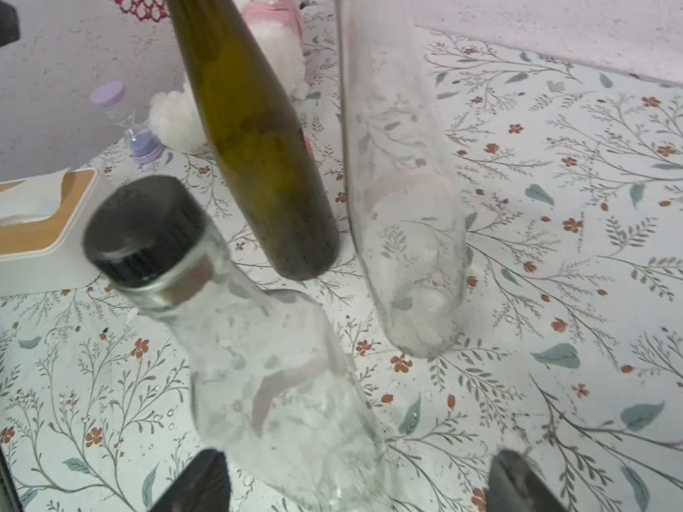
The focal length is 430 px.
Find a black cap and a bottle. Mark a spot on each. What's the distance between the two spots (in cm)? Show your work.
Black cap: at (143, 229), depth ≈ 10.5 cm
Bottle: at (250, 120), depth ≈ 30.7 cm
Offset in the image plane ≈ 7.8 cm
Depth offset = 30.7 − 10.5 = 20.2 cm
Distance = √(offset in the image plane² + depth offset²) = √(7.8² + 20.2²) = 21.7 cm
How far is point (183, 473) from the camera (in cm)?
8.3
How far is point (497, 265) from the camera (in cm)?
39.8
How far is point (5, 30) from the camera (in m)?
0.228
